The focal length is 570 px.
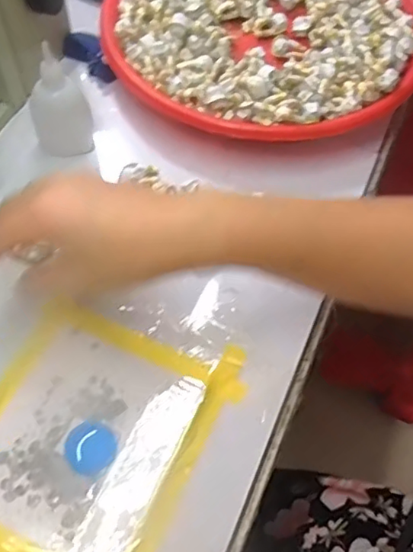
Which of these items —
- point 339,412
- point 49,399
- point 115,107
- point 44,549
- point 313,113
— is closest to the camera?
point 44,549

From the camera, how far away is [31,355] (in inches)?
14.74

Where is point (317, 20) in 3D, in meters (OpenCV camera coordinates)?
(0.106, -0.243, 0.533)

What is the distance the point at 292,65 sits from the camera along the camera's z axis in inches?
18.50

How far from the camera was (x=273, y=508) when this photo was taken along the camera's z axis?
489mm

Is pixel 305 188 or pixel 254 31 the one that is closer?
pixel 305 188

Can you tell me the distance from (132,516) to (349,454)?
1.05m

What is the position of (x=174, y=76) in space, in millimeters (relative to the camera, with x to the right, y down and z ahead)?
(-28, -175, 493)

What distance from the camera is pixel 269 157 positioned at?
461 millimetres

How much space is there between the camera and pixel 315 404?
4.243 ft

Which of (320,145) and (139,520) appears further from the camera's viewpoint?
(320,145)

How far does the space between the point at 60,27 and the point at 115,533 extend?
423 millimetres

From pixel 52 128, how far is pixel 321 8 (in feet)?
0.93

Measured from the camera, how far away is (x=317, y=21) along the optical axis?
0.53m

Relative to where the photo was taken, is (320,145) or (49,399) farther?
(320,145)

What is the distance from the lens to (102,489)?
1.120ft

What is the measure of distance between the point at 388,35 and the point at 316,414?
960 millimetres

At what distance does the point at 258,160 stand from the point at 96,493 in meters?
0.27

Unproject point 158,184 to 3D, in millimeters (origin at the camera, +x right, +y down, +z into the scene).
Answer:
(-38, -71, 446)

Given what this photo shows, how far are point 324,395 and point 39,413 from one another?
3.295 feet

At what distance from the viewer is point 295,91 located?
0.48 meters

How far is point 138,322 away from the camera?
389 mm

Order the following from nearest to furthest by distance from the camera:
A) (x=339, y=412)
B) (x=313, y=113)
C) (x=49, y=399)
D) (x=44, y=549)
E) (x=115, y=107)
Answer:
1. (x=44, y=549)
2. (x=49, y=399)
3. (x=313, y=113)
4. (x=115, y=107)
5. (x=339, y=412)
